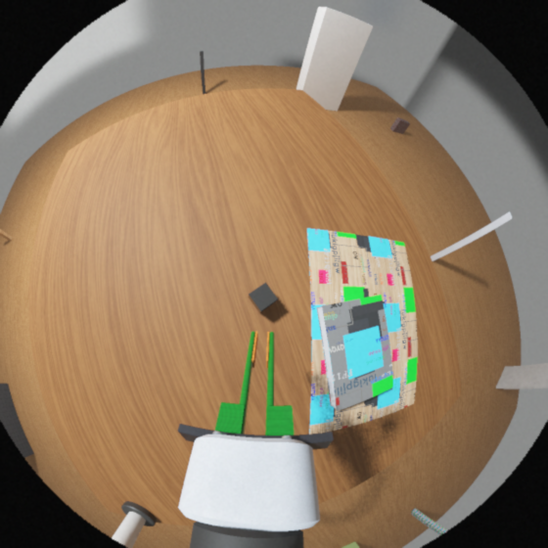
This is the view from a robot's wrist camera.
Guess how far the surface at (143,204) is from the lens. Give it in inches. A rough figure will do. About 13in.
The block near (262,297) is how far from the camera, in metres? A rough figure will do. About 0.27m.
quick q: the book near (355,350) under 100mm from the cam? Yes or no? No.
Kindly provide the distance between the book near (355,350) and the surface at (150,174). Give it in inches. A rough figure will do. About 22in.
